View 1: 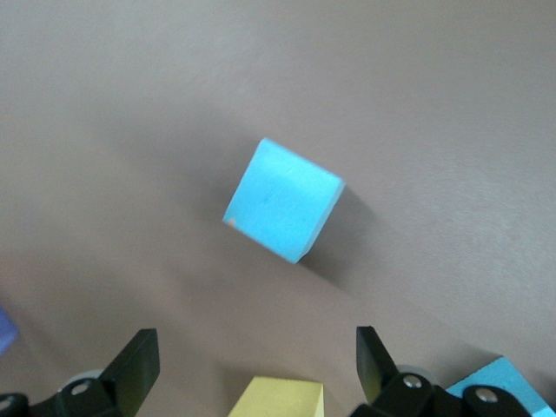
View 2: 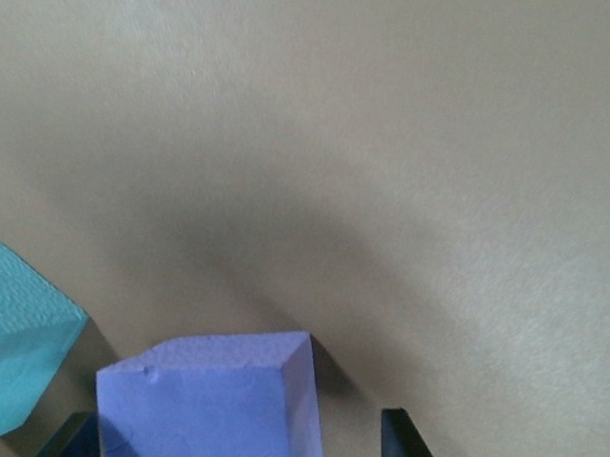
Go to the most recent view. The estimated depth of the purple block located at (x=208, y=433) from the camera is 13.2 cm.
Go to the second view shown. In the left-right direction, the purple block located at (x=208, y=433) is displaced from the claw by 0.7 cm left.
